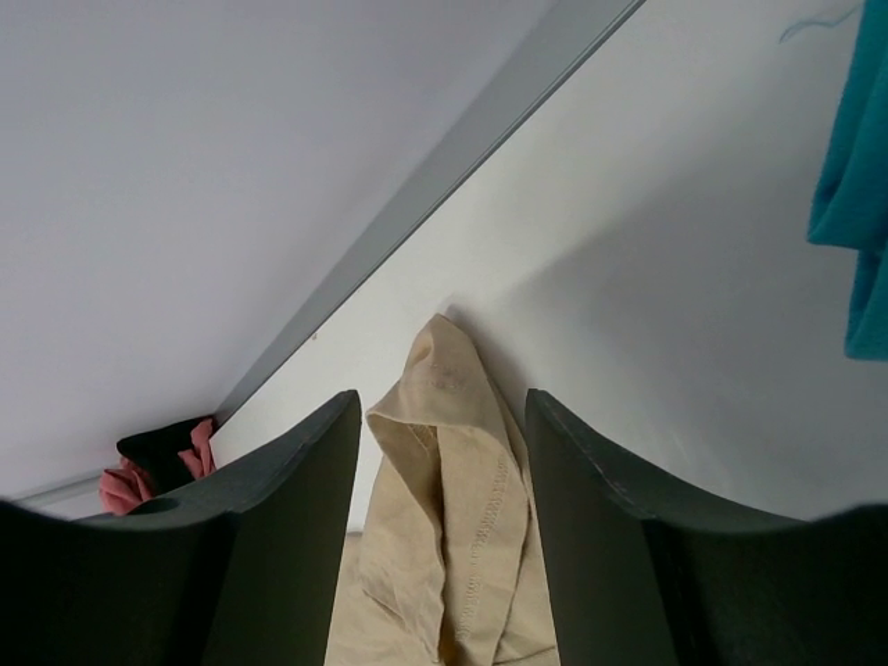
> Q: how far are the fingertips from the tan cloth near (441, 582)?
around 12.4 centimeters
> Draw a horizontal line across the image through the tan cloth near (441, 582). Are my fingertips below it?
no
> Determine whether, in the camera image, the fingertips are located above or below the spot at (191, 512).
above
